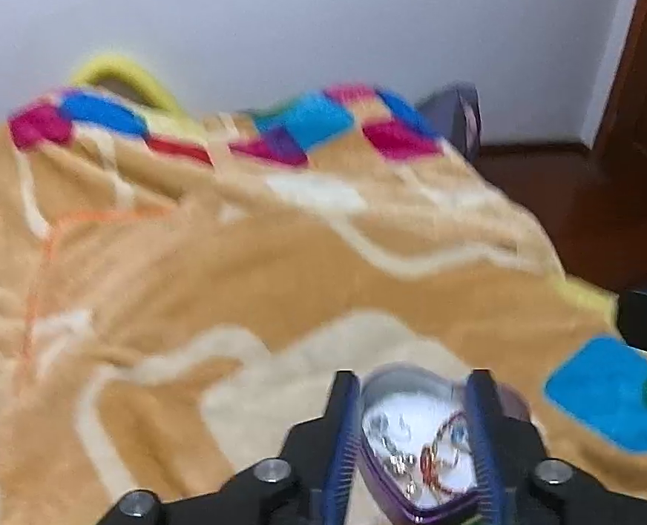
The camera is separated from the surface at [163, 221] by 44 centimeters.
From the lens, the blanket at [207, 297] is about 32 centimeters away.
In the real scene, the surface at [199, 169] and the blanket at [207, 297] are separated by 27 centimeters, point to point.
